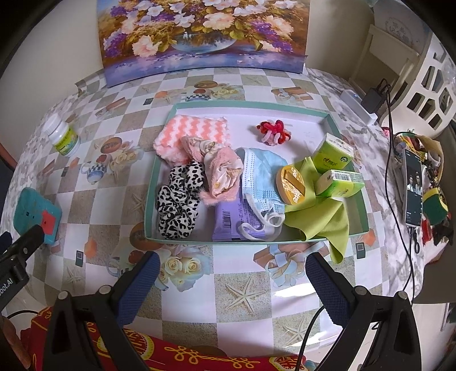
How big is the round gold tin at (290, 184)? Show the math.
True size ≈ 5.0 cm
Opposite edges: (282, 167), (299, 204)
Size in pixels = √((299 - 282)² + (204 - 167)²) = 41 px
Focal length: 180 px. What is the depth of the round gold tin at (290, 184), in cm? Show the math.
Depth = focal length · true size / size in pixels = 180 · 5.0 / 41 = 22.0 cm
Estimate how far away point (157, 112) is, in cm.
29.9
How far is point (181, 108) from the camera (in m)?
0.273
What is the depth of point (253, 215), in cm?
20.8
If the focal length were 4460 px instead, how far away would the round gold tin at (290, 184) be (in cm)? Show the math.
Depth = focal length · true size / size in pixels = 4460 · 5.0 / 41 = 543.9 cm
